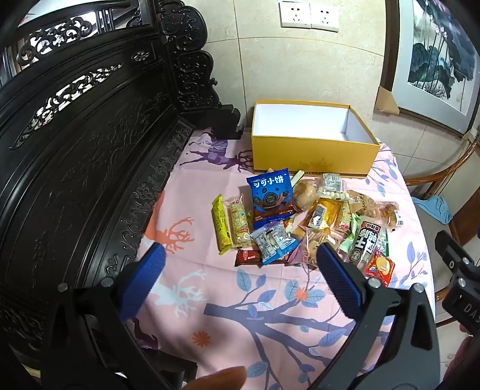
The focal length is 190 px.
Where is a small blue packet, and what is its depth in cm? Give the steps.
Pixel: (272, 193)
Opposite edges: (253, 202), (292, 194)
Apparent size = √((292 - 253)² + (202 - 194)²) = 40 px
True size ≈ 8.1 cm
Depth = focal length × true size / apparent size = 190 × 8.1 / 40 = 38.5 cm
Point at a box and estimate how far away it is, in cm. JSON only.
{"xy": [315, 146], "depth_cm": 38.5}
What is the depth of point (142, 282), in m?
0.08
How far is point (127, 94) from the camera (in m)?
0.31
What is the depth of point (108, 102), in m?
0.26
